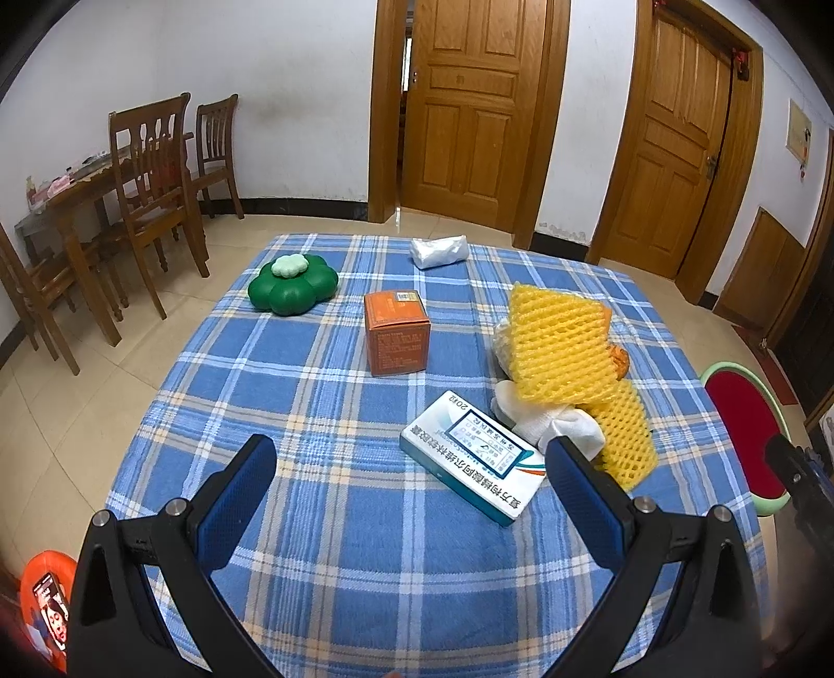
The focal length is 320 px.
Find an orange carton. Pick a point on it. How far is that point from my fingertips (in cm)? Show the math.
Where the fingertips would meet: at (412, 428), depth ≈ 13.1 cm
Orange carton: at (397, 333), depth ≈ 22.7 cm
Ahead = object depth - fingertip depth = 22.7 - 13.1 = 9.6 cm
Right of the fingertips ≈ -1.1 cm
Down from the fingertips ≈ -4.3 cm
Distance = √(ahead² + right² + down²) = √(9.6² + (-1.1)² + (-4.3)²) = 10.6 cm
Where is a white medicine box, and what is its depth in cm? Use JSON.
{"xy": [472, 470], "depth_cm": 17.7}
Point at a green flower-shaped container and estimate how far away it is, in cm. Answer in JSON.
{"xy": [292, 286], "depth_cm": 29.3}
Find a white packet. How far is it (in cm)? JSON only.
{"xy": [438, 251], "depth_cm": 37.5}
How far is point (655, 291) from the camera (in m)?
1.596
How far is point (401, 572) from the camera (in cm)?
14.6
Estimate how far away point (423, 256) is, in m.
0.368
